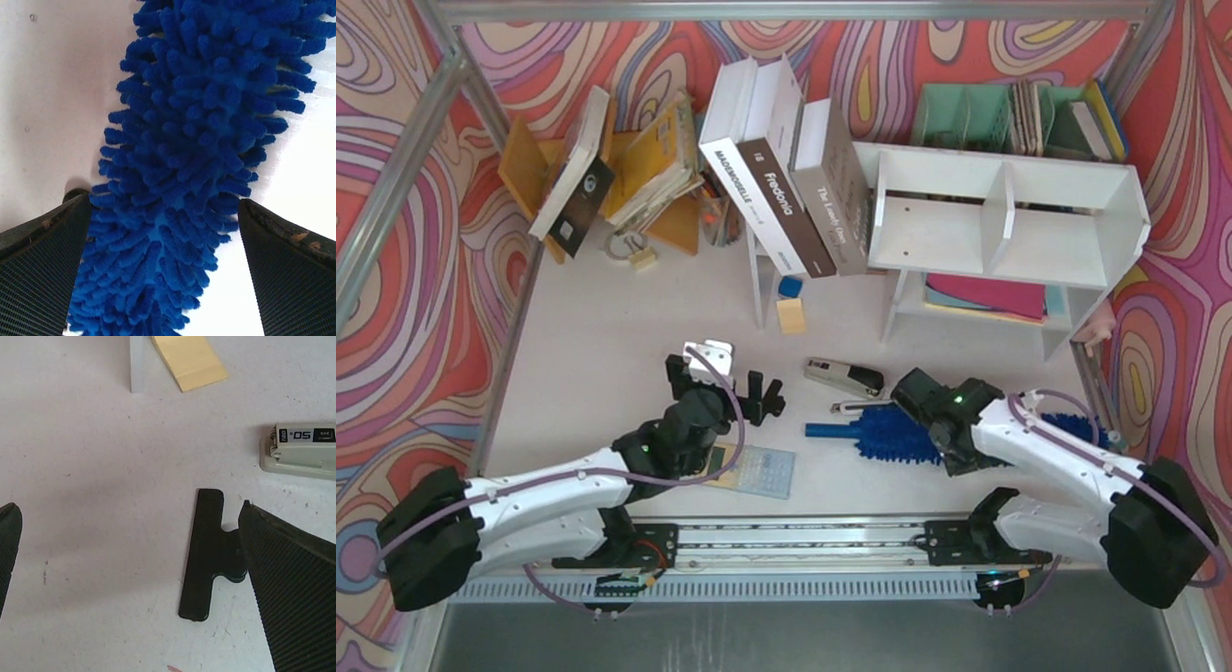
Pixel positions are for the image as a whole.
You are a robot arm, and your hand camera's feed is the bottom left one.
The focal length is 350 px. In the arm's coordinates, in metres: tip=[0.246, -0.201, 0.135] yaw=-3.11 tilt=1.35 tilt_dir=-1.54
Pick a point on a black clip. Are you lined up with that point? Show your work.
Black clip: at (209, 555)
Spot straight below the gripper: (130, 570)
Error right in the picture: about 0.058 m
Error up in the picture: about 0.008 m
Picture right, in the arm's axes = (cos(yaw), sin(yaw)) = (cos(-3.11), sin(-3.11)) = (-1.000, -0.032)
Picture up, in the arm's axes = (-sin(yaw), cos(yaw)) = (0.032, -1.000)
Move = error right * picture right + error up * picture up = 0.058 * (-1.000, -0.032) + 0.008 * (0.032, -1.000) = (-0.058, -0.010) m
New position = tip + move = (0.246, -0.201) + (-0.058, -0.010) = (0.188, -0.211) m
Distance to move = sqrt((-0.058)^2 + (-0.010)^2) = 0.059 m
Lined up (within 0.02 m)? 0.059 >= 0.02, so no
